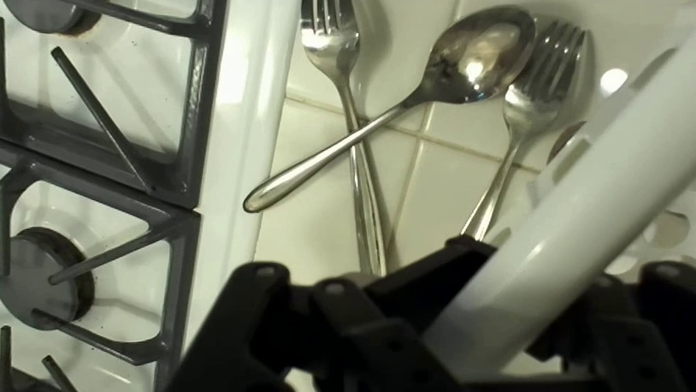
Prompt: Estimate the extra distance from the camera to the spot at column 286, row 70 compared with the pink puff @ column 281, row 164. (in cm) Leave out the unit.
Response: not visible

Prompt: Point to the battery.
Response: battery not visible

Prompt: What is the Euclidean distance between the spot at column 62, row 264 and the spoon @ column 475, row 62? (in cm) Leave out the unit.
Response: 33.6

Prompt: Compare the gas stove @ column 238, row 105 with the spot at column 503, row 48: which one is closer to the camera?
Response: spot at column 503, row 48

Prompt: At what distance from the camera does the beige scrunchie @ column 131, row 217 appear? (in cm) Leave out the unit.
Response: not visible

